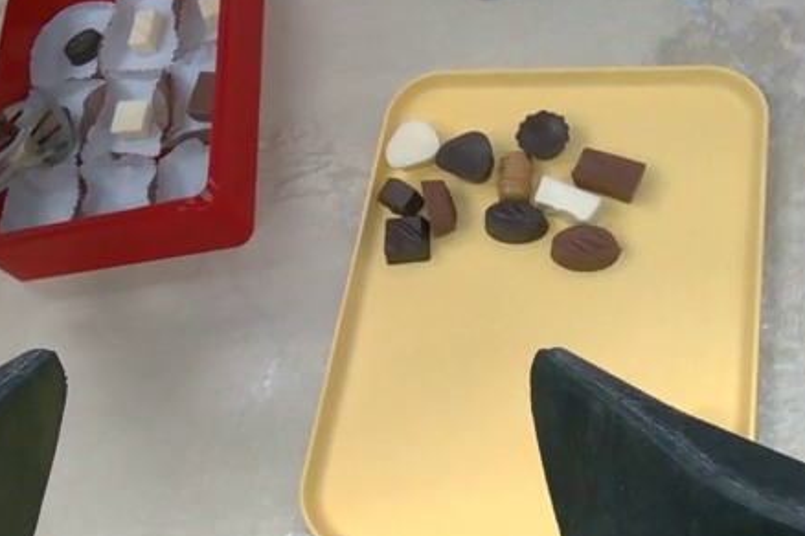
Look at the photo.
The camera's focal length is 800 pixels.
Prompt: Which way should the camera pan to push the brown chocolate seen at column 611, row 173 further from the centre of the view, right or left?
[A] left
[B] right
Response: A

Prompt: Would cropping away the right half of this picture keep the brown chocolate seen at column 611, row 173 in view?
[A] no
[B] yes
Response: A

